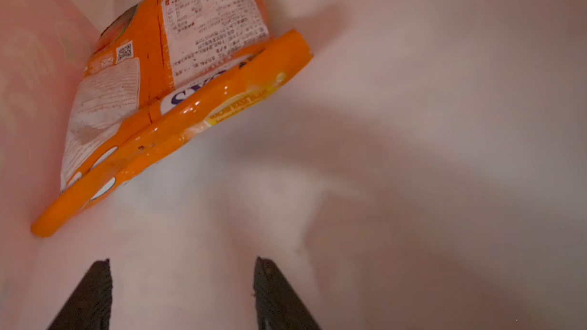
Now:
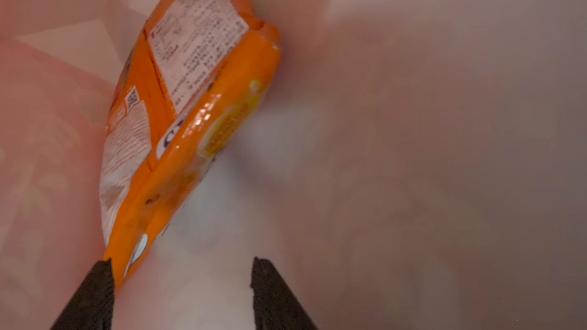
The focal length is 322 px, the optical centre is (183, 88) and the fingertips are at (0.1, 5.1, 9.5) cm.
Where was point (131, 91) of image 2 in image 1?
[125, 44]
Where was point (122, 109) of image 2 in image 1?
[110, 57]
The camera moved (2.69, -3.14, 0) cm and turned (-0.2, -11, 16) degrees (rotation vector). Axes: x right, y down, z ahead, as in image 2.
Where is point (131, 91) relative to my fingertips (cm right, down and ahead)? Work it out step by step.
Match in image 1: (125, 44)
Lens distortion: small, but non-square pixels can throw off triangulation
Depth ≈ 18.6 cm
Right of the camera = (x − centre x) × depth / focal length = (131 − 183) × 18.6 / 322 = -3.0 cm
Down from the camera = (y − centre y) × depth / focal length = (91 − 88) × 18.6 / 322 = 0.2 cm
From the fingertips = (right, down, depth) − fingertips = (-3.0, 0.2, 18.6) − (0.1, 5.1, 9.5) = (-3.1, -4.9, 9.1) cm
Between the fingers? no
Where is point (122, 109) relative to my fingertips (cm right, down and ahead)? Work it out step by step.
Match in image 1: (110, 57)
Lens distortion: small, but non-square pixels can throw off triangulation
Depth ≈ 18.7 cm
Right of the camera = (x − centre x) × depth / focal length = (122 − 183) × 18.7 / 322 = -3.5 cm
Down from the camera = (y − centre y) × depth / focal length = (109 − 88) × 18.7 / 322 = 1.2 cm
From the fingertips = (right, down, depth) − fingertips = (-3.5, 1.2, 18.7) − (0.1, 5.1, 9.5) = (-3.6, -3.9, 9.2) cm
Between the fingers? no
